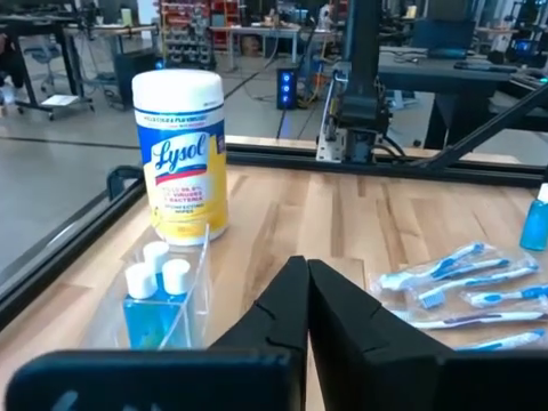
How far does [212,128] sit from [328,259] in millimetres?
227

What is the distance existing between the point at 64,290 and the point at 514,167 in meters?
0.815

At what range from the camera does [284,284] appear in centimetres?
8.5

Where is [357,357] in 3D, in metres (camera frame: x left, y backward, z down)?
(-0.014, -0.060, 0.025)

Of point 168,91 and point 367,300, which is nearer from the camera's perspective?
point 367,300

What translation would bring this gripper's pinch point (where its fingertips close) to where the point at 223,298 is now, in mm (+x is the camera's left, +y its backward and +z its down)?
(70, -325, 90)

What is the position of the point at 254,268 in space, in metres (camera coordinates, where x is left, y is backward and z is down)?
(0.026, -0.481, 0.083)

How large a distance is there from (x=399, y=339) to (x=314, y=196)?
0.596 m

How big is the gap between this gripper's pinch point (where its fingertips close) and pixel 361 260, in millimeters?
407

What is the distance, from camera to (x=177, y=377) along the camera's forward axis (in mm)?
35

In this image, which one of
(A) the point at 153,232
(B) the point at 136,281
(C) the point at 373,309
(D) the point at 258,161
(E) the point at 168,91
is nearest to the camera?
(C) the point at 373,309

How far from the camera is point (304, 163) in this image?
74.2cm

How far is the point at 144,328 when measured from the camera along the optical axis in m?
0.313

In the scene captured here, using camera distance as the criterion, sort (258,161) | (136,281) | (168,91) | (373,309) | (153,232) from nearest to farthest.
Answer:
(373,309), (136,281), (168,91), (153,232), (258,161)

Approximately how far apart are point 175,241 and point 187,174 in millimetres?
100

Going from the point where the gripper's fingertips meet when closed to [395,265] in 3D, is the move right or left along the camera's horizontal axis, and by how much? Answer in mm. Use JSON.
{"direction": "right", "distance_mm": 151}

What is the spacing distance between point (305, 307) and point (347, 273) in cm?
41.6

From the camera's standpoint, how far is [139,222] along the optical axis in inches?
22.44

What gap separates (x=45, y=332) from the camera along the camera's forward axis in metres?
0.384

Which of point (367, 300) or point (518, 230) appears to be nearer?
point (367, 300)

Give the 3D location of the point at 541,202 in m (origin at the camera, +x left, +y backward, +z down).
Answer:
(-0.370, -0.507, -0.004)

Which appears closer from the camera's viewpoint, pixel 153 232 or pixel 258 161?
pixel 153 232

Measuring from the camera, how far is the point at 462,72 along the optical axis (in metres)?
1.088

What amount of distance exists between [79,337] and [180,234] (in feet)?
0.549

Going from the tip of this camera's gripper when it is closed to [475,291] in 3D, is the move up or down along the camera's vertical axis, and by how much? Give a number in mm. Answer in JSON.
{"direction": "down", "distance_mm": 84}

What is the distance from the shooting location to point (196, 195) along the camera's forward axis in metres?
0.469

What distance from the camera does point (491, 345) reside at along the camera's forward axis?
36.6 centimetres
